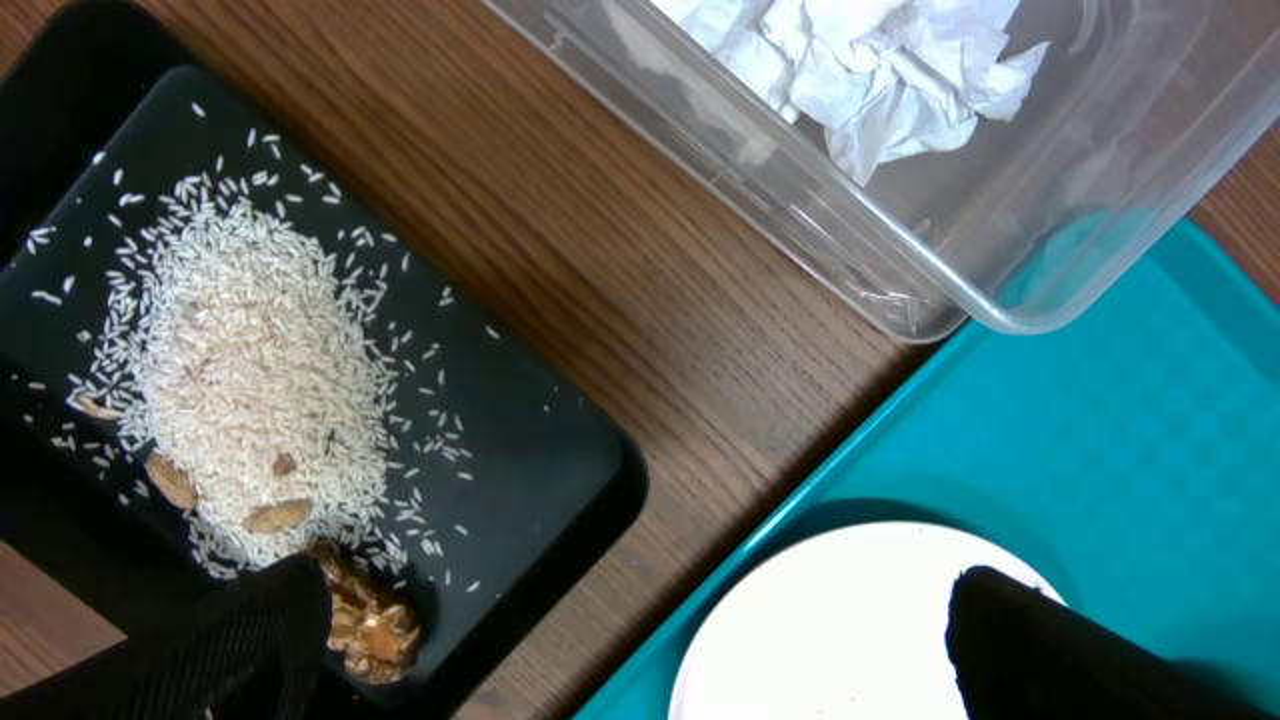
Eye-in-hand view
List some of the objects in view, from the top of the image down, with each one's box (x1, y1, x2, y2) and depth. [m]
clear plastic container: [488, 0, 1280, 342], 0.258 m
crumpled white tissue: [654, 0, 1048, 184], 0.229 m
black tray: [0, 2, 646, 716], 0.257 m
white rice pile: [78, 200, 396, 576], 0.271 m
teal plastic tray: [578, 220, 1280, 720], 0.291 m
brown almond: [144, 452, 198, 510], 0.277 m
brown almond: [242, 498, 312, 534], 0.280 m
white round plate: [670, 522, 1062, 720], 0.291 m

